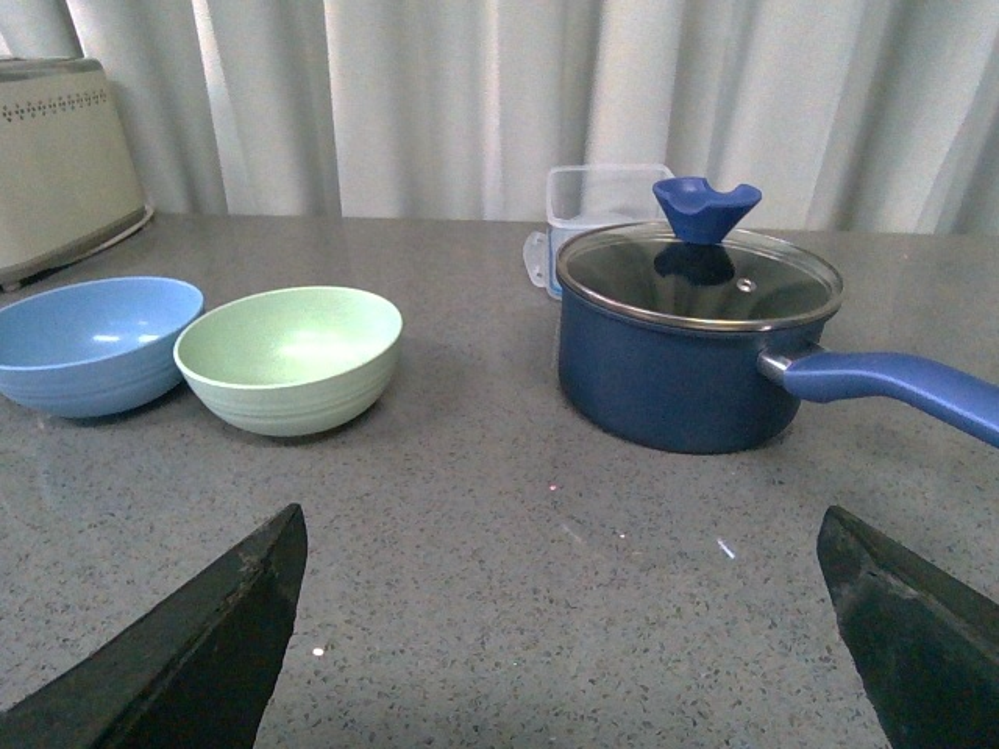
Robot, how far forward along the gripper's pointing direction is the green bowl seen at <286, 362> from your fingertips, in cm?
31.3 centimeters ahead.
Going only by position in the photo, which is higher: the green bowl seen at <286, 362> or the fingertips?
In the photo, the green bowl seen at <286, 362> appears higher than the fingertips.
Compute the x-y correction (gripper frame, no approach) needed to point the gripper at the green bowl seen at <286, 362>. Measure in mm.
It's 161 millimeters left and 140 millimeters down in the gripper's frame.
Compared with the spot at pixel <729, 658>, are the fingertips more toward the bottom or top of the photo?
The fingertips are nearer the top of the photo than the spot at pixel <729, 658>.
